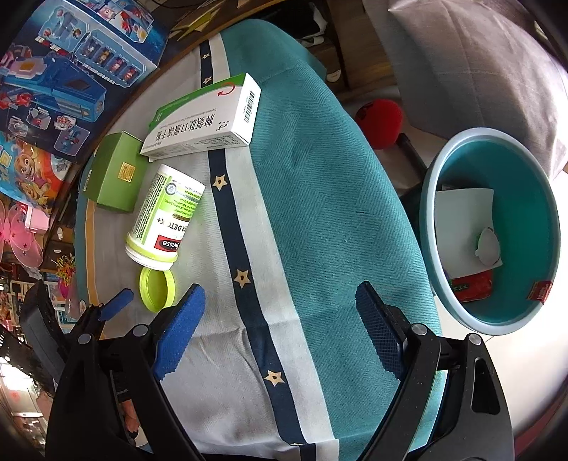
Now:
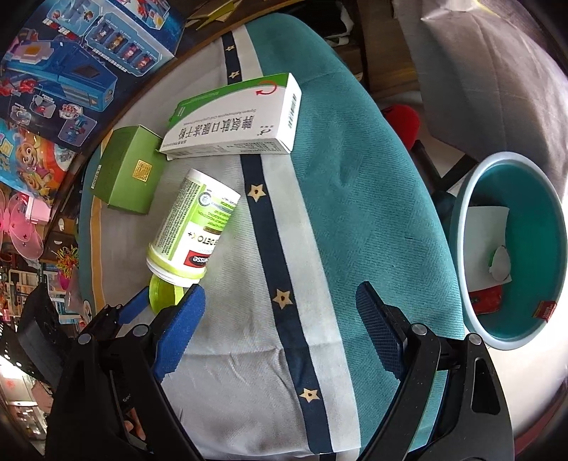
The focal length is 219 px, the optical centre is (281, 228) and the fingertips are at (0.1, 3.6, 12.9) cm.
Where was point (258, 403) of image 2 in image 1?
[229, 386]
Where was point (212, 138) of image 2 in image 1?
[181, 137]
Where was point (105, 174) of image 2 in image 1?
[95, 177]
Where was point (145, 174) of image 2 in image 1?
[129, 175]
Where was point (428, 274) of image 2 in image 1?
[384, 248]
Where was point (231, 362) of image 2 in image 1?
[202, 345]
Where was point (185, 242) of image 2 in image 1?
[154, 227]
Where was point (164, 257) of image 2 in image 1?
[139, 242]
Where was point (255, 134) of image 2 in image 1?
[214, 130]
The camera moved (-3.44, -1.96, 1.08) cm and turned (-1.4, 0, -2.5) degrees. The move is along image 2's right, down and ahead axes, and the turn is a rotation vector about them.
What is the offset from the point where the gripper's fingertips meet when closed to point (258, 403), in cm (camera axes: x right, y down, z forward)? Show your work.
Same point in image 1: (229, 386)
Lens distortion: too large to triangulate
Depth ≈ 15.4 cm
Right of the camera ≈ -2.1 cm
Down from the camera ≈ 16.2 cm
From the fingertips = (right, down, depth) − fingertips = (-2.1, 16.2, 15.4) − (0.1, 3.6, 12.9) = (-2.2, 12.6, 2.5) cm
Between the fingers? no
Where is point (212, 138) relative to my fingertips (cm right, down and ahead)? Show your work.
Same point in image 1: (181, 137)
Lens distortion: too large to triangulate
Depth ≈ 17.5 cm
Right of the camera ≈ -6.1 cm
Down from the camera ≈ -8.1 cm
From the fingertips = (right, down, depth) − fingertips = (-6.1, -8.1, 17.5) − (0.1, 3.6, 12.9) = (-6.2, -11.7, 4.6) cm
Between the fingers? no
